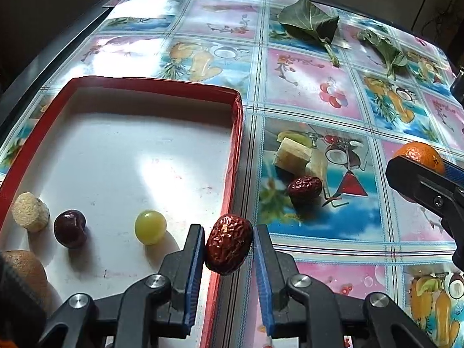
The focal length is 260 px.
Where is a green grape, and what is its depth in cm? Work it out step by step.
Location: (149, 227)
Edge pixels: (150, 209), (150, 246)
Apparent span = 246 − 209 = 37 px
Real span ≈ 2.7 cm
Distance = focal length × real span / apparent span = 260 × 2.7 / 37 = 19.0 cm
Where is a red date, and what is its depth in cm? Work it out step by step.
Location: (228, 243)
Edge pixels: (217, 273), (239, 216)
Apparent span = √((239 − 217)² + (273 − 216)²) = 61 px
Real span ≈ 2.9 cm
Distance = focal length × real span / apparent span = 260 × 2.9 / 61 = 12.4 cm
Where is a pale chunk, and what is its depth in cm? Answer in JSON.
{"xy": [30, 212], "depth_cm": 16.7}
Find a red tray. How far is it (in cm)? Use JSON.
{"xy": [235, 149], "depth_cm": 20.8}
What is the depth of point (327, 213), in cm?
21.6
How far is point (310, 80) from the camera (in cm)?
31.8
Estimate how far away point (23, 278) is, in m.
0.124
